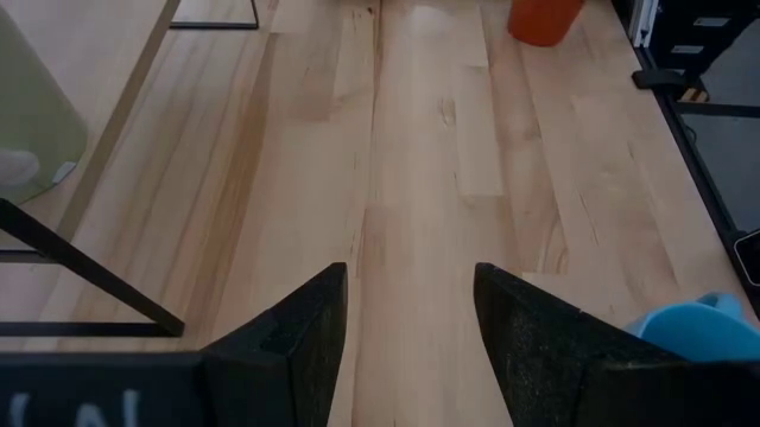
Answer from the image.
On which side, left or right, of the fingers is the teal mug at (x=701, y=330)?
Right.
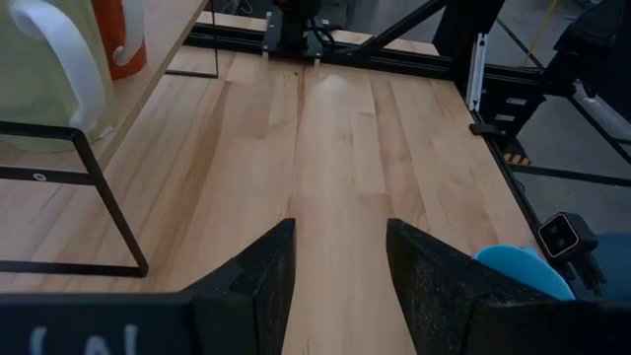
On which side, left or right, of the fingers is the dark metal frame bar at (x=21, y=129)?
Left.
